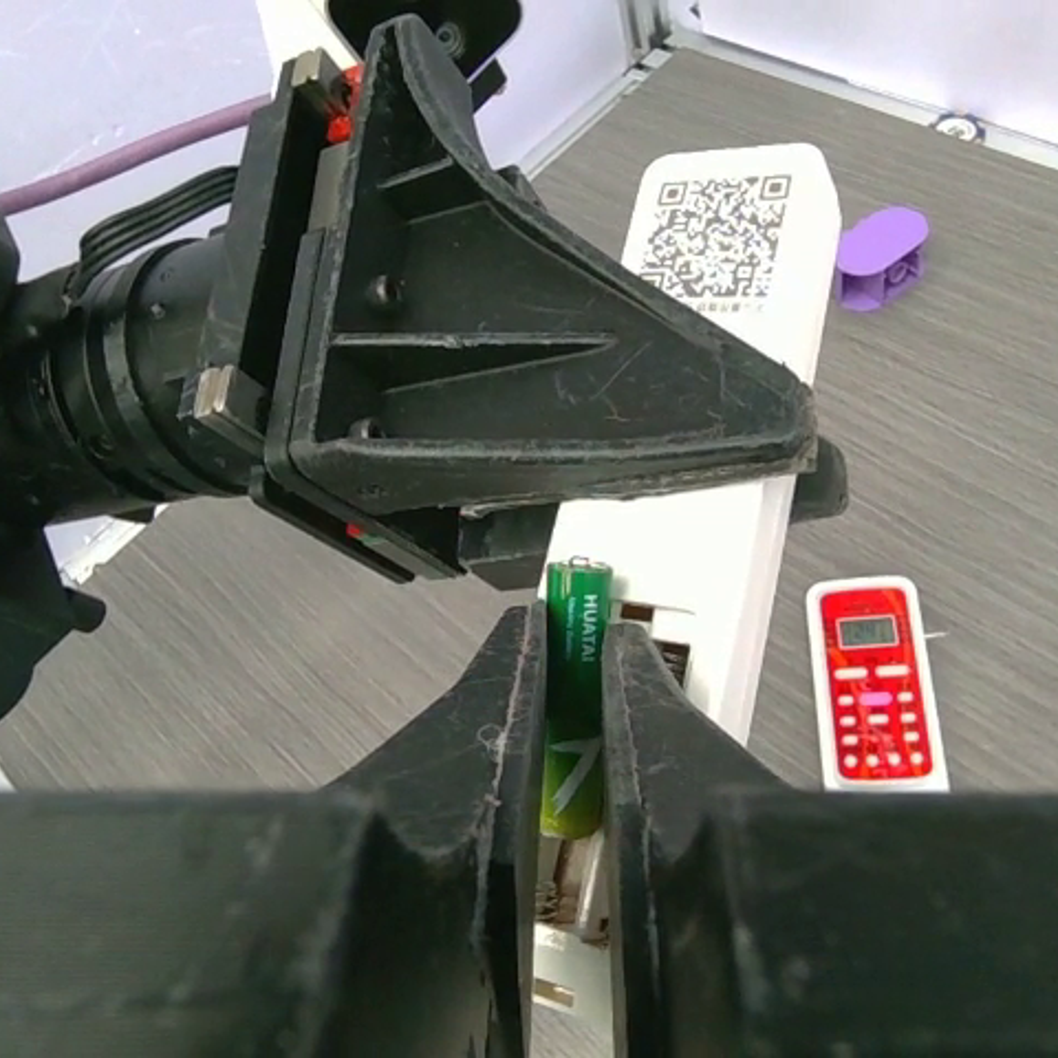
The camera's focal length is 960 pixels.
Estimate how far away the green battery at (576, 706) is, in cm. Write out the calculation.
Physical size ≈ 4.0 cm
Opposite edges: (574, 838), (580, 559)
Size in pixels = √((580 - 574)² + (838 - 559)²) = 279 px
Depth = focal length · physical size / size in pixels = 960 · 4.0 / 279 = 13.8 cm
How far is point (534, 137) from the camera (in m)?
0.787
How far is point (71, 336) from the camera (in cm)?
20.2
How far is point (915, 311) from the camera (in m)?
0.577
